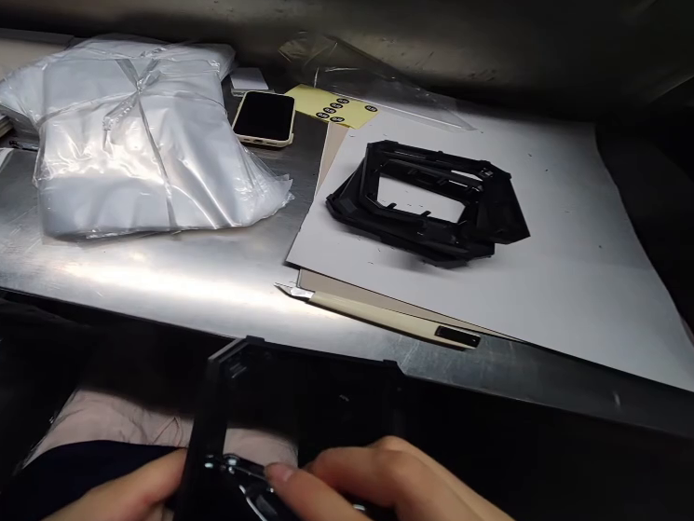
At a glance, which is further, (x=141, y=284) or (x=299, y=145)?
(x=299, y=145)

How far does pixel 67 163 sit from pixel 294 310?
281 mm

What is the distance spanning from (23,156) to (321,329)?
38.4 cm

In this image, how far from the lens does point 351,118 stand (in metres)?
0.45

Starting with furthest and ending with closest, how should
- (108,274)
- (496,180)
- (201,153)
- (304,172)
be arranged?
(496,180), (304,172), (201,153), (108,274)

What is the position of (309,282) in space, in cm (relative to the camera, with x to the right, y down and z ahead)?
(-2.9, 2.5, 26.8)

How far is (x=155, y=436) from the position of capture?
1.174 ft

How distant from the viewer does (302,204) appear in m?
0.32

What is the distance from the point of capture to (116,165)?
22.2 centimetres

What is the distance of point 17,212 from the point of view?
6.78 inches

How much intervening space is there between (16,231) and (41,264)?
0.182ft

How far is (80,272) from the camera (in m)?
0.18

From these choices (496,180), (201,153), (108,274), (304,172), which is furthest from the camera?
(496,180)

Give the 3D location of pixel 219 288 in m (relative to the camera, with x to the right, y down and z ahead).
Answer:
(-0.094, 0.033, 0.229)

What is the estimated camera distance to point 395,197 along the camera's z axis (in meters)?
0.39

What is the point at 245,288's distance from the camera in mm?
240

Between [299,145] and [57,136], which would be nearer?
[57,136]

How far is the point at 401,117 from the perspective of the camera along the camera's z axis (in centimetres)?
48.8

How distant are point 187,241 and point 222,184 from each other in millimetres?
82

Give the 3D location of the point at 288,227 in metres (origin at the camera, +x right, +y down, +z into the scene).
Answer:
(-0.051, -0.043, 0.297)

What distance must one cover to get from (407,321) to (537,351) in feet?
0.35

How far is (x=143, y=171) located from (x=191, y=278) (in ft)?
0.49

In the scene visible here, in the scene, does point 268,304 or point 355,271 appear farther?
point 355,271
